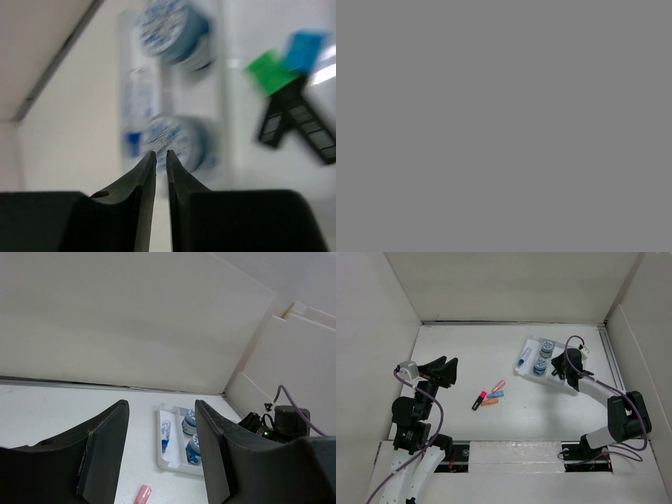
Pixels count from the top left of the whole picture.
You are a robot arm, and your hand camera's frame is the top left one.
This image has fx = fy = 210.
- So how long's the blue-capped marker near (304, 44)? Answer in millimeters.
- About 37 mm
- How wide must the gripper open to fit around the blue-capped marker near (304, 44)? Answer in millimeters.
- About 25 mm
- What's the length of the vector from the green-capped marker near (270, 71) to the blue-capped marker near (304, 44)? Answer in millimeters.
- About 33 mm
